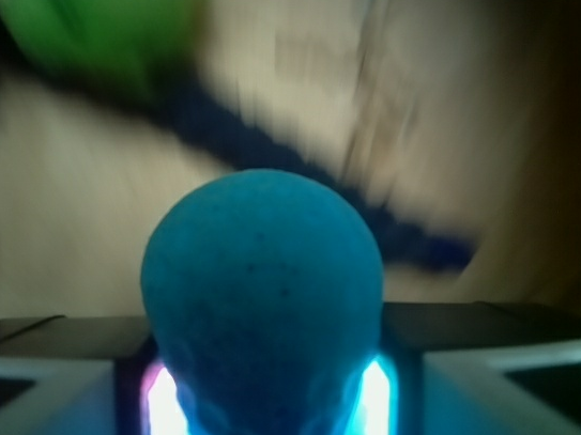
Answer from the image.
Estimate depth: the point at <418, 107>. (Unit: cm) 11.5
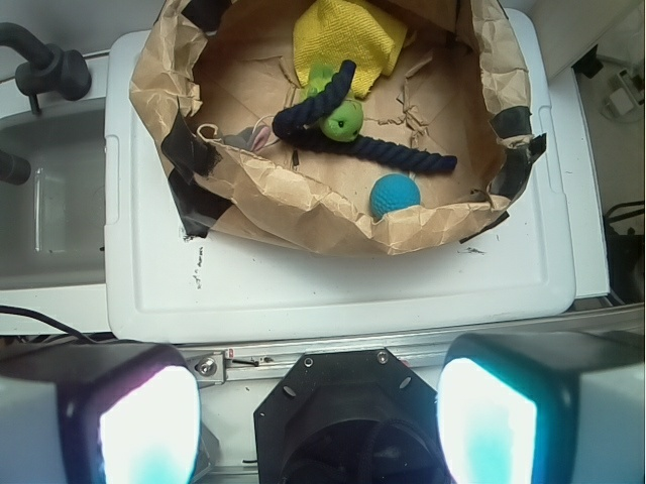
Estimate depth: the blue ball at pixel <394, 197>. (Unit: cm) 27.7
